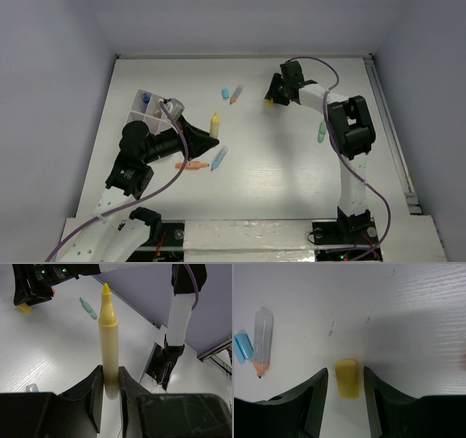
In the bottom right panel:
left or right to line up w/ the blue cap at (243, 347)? left
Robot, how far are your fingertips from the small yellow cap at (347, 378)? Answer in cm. about 0.9 cm
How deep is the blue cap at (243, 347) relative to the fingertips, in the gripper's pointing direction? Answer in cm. about 6.2 cm
